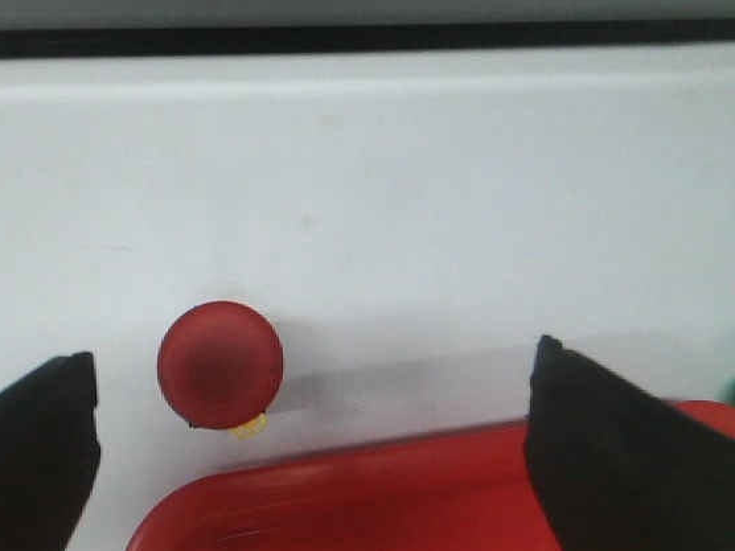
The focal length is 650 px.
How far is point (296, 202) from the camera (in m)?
0.296
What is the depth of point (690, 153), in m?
0.336
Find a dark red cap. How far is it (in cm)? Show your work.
Position in the image: (220, 365)
Edges: (220, 301), (220, 428)
Span in the image = 428 − 301 = 127 px
True span ≈ 3.9 cm
Distance from the camera = focal length × true span ÷ span in the image = 650 × 3.9 ÷ 127 = 20.0 cm
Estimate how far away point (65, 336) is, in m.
0.265
